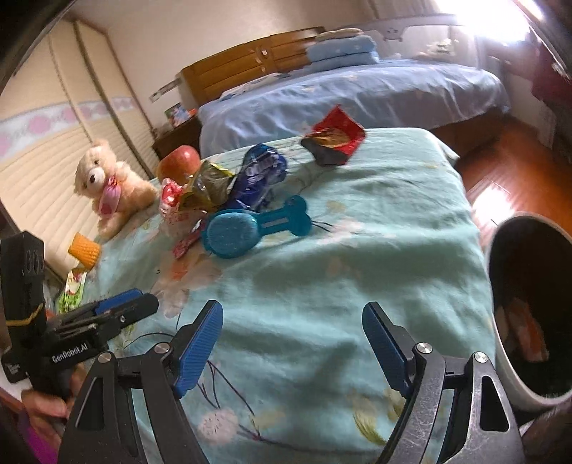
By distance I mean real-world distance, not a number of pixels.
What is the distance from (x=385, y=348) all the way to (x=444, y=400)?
0.056 m

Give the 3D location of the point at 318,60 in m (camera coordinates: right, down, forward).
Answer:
(0.212, -1.378, 1.203)

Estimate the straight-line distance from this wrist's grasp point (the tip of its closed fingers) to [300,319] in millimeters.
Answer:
17

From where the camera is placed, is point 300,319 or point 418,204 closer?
point 300,319

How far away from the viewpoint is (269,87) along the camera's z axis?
118.4cm

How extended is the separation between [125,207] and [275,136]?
38.6 centimetres

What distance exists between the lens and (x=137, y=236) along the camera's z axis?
0.329 m

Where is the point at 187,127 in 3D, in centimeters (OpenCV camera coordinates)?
(-97.1, -112.5, 172.0)

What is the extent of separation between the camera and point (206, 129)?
1.827 ft

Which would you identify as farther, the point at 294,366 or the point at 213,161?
the point at 213,161

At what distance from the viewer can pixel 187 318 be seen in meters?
0.170

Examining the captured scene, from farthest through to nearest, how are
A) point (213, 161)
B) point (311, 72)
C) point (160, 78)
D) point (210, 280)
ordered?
point (160, 78), point (311, 72), point (213, 161), point (210, 280)

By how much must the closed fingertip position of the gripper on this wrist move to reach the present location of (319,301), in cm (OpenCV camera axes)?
(1.9, 0.2, 1.5)

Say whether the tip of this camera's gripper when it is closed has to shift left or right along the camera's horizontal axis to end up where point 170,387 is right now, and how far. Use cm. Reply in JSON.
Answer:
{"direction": "left", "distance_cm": 4.0}

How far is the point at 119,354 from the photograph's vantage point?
0.164 m

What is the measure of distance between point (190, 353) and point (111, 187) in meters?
0.456

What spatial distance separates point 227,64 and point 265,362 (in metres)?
2.575

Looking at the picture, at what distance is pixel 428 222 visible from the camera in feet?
0.498

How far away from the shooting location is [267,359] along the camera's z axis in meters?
0.127

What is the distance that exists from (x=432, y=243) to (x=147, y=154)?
2.116 metres

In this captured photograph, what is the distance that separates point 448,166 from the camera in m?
0.194

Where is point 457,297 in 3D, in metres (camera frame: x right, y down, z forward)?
(0.104, 0.033, 0.105)

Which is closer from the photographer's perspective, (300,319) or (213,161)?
(300,319)

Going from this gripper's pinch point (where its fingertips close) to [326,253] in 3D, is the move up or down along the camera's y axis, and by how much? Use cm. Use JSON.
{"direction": "up", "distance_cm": 3.0}

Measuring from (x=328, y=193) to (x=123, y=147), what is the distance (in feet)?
5.692

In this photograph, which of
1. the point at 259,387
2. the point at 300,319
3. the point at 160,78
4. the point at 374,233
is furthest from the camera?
the point at 160,78

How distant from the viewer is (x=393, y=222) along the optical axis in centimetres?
16.7
